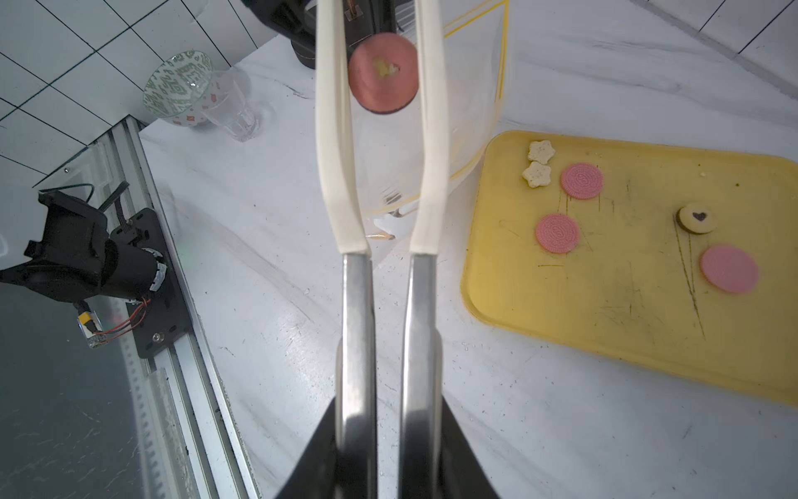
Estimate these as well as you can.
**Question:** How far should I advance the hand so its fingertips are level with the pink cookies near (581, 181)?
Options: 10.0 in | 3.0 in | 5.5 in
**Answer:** 10.0 in

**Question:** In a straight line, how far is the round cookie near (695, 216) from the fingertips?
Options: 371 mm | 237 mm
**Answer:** 371 mm

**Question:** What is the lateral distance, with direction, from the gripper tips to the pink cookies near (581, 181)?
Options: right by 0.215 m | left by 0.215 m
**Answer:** right by 0.215 m

